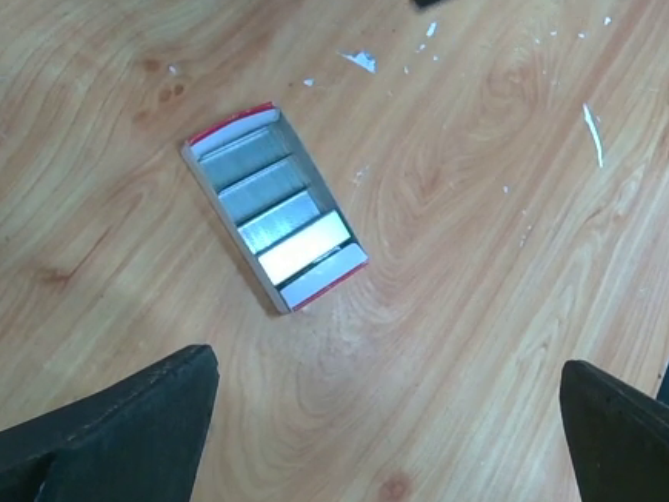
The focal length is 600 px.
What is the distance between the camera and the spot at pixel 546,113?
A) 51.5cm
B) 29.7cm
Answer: B
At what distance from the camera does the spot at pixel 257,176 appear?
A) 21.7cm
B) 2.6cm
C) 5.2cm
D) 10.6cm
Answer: A
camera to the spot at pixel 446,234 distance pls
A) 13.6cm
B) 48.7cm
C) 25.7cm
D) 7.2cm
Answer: C
